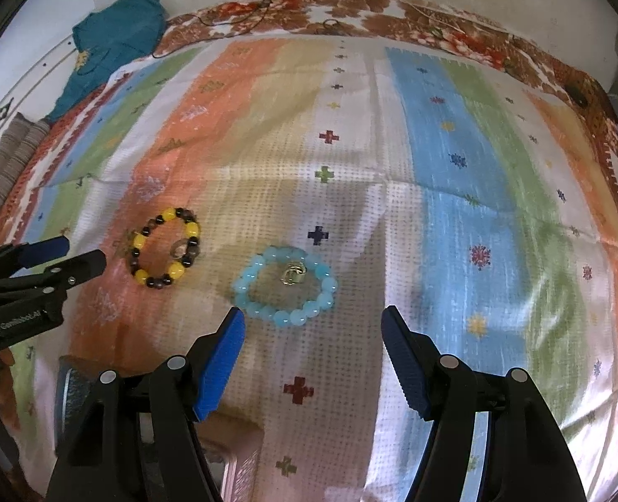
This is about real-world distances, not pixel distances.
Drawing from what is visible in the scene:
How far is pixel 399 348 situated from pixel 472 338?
11.2 cm

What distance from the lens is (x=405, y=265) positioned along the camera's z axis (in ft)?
0.600

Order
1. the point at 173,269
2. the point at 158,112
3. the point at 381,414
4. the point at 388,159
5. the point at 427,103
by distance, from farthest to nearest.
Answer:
the point at 158,112
the point at 427,103
the point at 388,159
the point at 173,269
the point at 381,414

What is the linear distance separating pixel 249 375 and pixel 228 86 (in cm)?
36.9

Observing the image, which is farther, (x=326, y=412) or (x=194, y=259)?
(x=194, y=259)

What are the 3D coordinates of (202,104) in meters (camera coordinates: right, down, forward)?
(-0.152, -0.206, 0.294)

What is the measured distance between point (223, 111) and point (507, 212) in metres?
0.353

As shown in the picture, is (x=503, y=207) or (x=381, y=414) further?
(x=503, y=207)

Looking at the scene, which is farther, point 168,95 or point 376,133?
point 168,95

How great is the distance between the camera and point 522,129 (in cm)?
26.9

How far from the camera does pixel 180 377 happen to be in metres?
0.068

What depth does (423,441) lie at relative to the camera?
0.126m

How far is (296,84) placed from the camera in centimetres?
29.8

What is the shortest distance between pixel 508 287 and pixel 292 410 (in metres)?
0.199

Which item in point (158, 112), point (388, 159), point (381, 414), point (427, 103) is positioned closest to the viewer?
point (381, 414)

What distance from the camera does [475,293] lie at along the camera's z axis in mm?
172

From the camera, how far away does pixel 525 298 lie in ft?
0.539

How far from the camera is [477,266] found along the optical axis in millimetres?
180

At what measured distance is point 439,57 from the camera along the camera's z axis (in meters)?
0.364

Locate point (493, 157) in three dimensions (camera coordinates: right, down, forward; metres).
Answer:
(0.221, -0.114, 0.235)

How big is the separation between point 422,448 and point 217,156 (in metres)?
0.317

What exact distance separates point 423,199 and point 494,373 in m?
0.158

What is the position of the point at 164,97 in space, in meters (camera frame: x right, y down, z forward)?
(-0.241, -0.253, 0.317)
